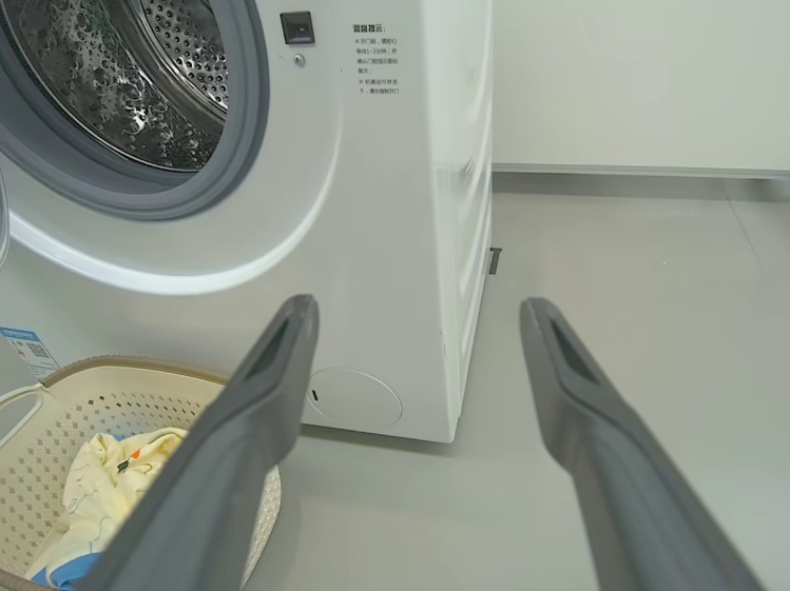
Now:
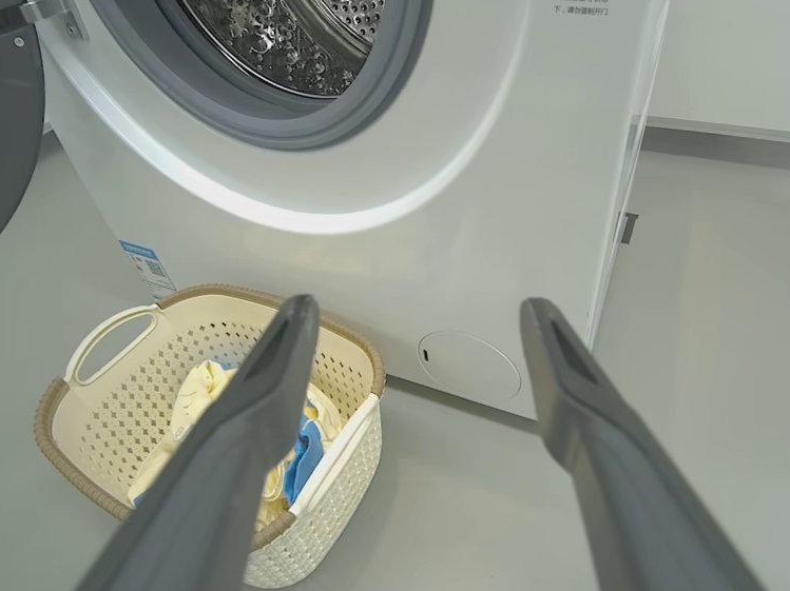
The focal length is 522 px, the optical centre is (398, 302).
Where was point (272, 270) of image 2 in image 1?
[156, 335]
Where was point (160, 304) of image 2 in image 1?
[45, 383]
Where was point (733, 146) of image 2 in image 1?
[577, 182]
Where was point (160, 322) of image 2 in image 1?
[46, 401]
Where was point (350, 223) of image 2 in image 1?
[226, 281]
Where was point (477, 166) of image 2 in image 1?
[326, 220]
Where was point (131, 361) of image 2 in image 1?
[17, 444]
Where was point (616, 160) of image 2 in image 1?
[434, 205]
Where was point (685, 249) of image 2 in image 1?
[543, 274]
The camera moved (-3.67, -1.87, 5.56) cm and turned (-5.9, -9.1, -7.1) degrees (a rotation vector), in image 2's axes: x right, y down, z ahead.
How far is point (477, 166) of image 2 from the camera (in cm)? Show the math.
Match in image 1: (326, 220)
Lens distortion: small
Corrected for the turn = (326, 220) rotated by (5.9, 9.1, 7.1) degrees = (423, 161)
Parallax in x = 423 − 477 = -54 px
Pixels from centre = 423 − 398 = 25 px
Depth = (focal length × move right − pixels from centre × move ahead) / parallax = (522 × (-3.67) − 25 × 5.56) / (-54) = (-1915.74 − 139) / (-54) = -2054.74 / (-54) = 38.1 cm
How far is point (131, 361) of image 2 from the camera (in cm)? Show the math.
Match in image 1: (17, 444)
Lens distortion: small
Corrected for the turn = (17, 444) rotated by (5.9, 9.1, 7.1) degrees = (127, 339)
Parallax in y = 339 − 361 = -22 px
Pixels from centre = 339 − 302 = 37 px
Depth = (focal length × move down − pixels from centre × move ahead) / parallax = (522 × (-1.87) − 37 × 5.56) / (-22) = (-976.14 − 205.72) / (-22) = -1181.86 / (-22) = 53.7 cm
